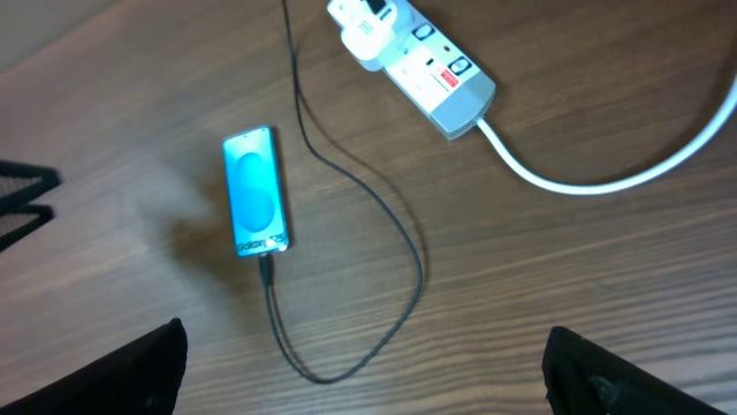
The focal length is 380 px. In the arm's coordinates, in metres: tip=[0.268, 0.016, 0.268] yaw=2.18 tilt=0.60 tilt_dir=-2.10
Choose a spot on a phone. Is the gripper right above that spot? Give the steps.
Phone: at (249, 149)
Going straight down, the gripper lands at: (446, 272)
Offset right in the image: about -0.224 m
Offset up in the image: about 0.137 m
Image right, in the arm's axes = (cos(yaw), sin(yaw)) = (cos(2.18), sin(2.18)) = (-0.572, 0.820)
Image up, in the arm's axes = (-sin(yaw), cos(yaw)) = (-0.820, -0.572)
Move = offset right * image right + offset up * image up = -0.224 * (-0.572, 0.820) + 0.137 * (-0.820, -0.572) = (0.016, -0.262) m
Goal = tip + move = (0.268, 0.016) + (0.016, -0.262) = (0.284, -0.246) m
Distance to move = sqrt(0.016^2 + (-0.262)^2) = 0.262 m
Lined up (within 0.02 m)? 0.262 >= 0.02, so no
